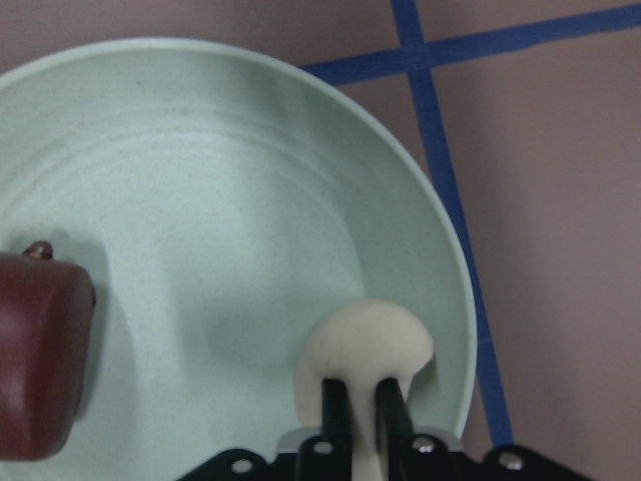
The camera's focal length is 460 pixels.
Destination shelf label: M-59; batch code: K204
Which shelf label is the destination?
M-59
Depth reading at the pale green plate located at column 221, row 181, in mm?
169 millimeters
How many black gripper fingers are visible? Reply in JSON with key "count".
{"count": 2}
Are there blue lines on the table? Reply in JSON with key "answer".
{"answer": "yes"}
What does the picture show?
A black gripper is at a cream-white object on a pale green dish, with a dark reddish-brown object at the left and blue lines on the surface beneath.
